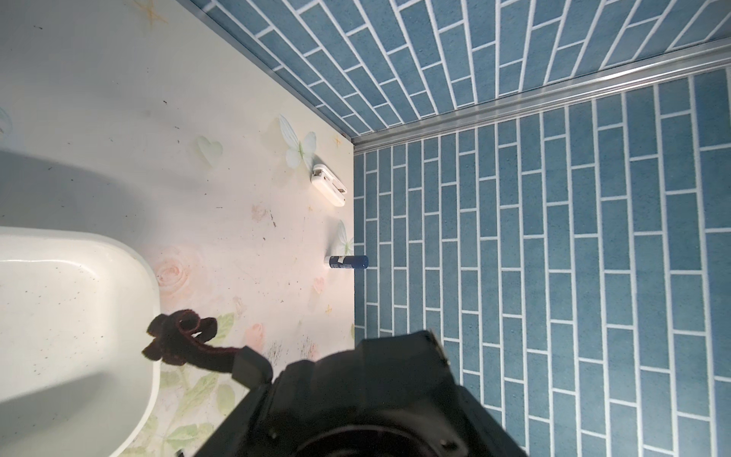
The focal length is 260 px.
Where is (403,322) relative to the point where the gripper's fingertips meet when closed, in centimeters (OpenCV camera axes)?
(11.7, 13.4, 55.2)

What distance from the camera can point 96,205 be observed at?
23.6 cm

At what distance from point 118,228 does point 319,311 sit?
1.184ft

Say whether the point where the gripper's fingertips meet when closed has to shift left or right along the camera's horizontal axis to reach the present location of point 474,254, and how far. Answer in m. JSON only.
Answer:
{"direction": "right", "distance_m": 0.267}

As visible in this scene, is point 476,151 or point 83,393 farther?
point 476,151

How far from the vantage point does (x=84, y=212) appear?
0.229 metres

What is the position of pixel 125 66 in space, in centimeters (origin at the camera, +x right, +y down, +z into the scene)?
(-23.2, -16.8, 25.7)

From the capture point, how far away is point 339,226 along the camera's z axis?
616 millimetres

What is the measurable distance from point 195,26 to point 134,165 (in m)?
0.188

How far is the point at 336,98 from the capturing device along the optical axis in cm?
53.3

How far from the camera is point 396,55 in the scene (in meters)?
0.424

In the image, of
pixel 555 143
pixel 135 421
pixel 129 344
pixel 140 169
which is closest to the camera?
pixel 135 421

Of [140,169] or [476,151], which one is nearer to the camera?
[140,169]

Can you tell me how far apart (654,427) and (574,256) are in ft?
0.962

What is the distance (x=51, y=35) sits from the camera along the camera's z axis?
214 mm

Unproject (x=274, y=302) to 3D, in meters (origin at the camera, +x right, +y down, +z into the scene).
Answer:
(-0.139, 0.091, 0.430)

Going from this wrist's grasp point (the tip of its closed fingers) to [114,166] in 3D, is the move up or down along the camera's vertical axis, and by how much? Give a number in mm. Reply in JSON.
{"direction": "up", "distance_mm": 122}

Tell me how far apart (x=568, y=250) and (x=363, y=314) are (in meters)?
0.475

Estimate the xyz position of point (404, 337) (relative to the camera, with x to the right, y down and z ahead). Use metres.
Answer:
(0.017, 0.031, 0.091)

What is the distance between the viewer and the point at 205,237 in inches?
12.84

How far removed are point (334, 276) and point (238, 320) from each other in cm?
25.6

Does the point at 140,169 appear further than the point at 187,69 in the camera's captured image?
No

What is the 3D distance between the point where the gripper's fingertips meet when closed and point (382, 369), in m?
0.023

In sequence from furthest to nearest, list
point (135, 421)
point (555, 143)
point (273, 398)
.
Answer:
point (555, 143), point (135, 421), point (273, 398)

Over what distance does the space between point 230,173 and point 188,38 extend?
15.1cm

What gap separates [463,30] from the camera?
1.255 feet

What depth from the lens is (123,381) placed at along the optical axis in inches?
9.42
